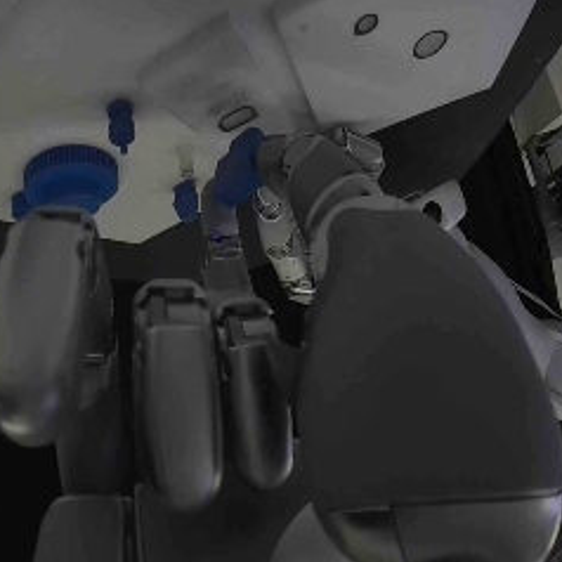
Query: the depth at the small peg seen at [123, 123]?
[a] 0.077 m
[b] 0.143 m
Result: [b]
Query: Report the depth value at the spot at pixel [430, 164].
[a] 0.091 m
[b] 0.849 m
[c] 0.191 m
[d] 0.403 m
Result: [d]
Query: I need to know which of the spot at pixel [140, 69] and the spot at pixel [64, 178] is farther from the camera.
[a] the spot at pixel [64, 178]
[b] the spot at pixel [140, 69]
Result: [a]
Query: How far is the small peg seen at [123, 123] away from the spot at pixel [530, 36]?
[a] 0.286 m
[b] 0.543 m
Result: [a]
Query: Could you estimate how far the spot at pixel [334, 38] is from the camera?
[a] 0.071 m
[b] 0.491 m
[c] 0.258 m
[d] 0.135 m
Result: [d]
Query: What's the range from the camera to the spot at pixel [530, 36]?
[a] 0.167 m
[b] 0.238 m
Result: [a]
